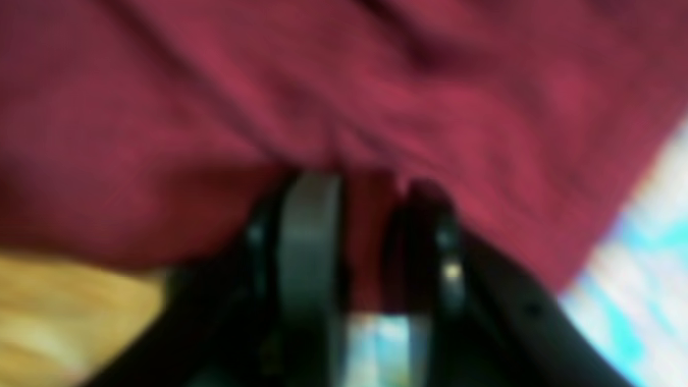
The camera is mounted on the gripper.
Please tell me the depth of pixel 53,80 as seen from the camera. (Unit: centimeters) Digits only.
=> 9.7
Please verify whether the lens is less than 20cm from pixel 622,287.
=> Yes
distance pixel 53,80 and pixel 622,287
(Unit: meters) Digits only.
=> 0.131
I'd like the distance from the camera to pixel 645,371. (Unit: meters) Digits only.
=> 0.140
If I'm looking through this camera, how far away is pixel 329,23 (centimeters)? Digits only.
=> 10.9
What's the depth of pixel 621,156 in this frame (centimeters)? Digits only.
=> 13.3
